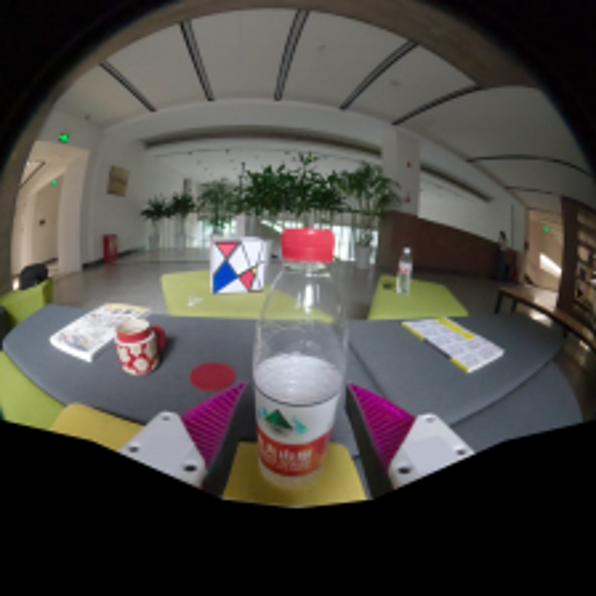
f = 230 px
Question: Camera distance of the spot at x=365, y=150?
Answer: about 513.9 centimetres

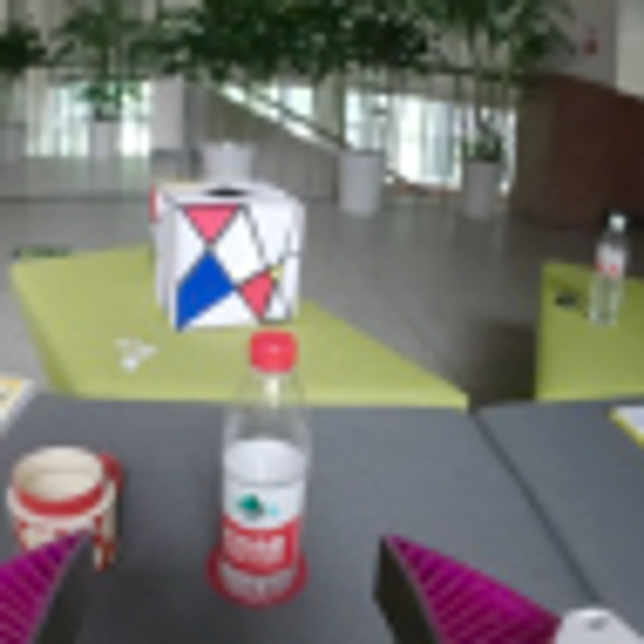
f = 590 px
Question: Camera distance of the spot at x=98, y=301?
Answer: about 105.4 centimetres

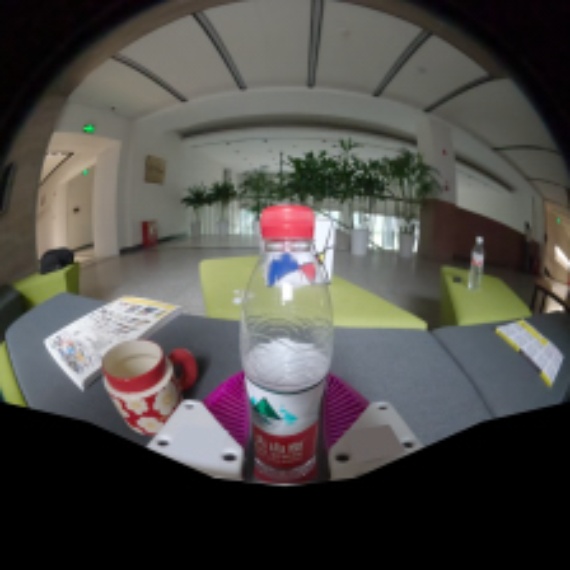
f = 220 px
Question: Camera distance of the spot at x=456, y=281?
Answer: about 84.1 centimetres

